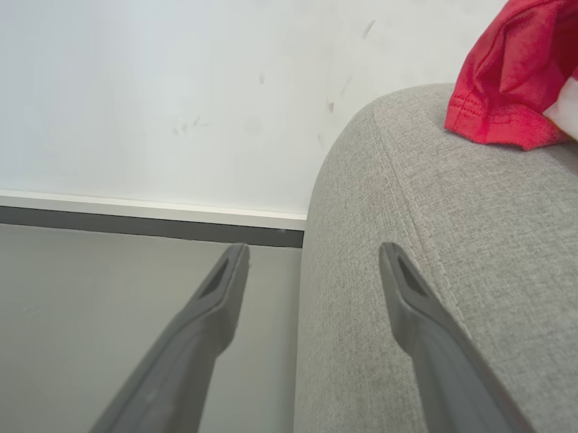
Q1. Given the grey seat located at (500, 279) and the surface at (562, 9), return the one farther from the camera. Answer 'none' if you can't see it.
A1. surface at (562, 9)

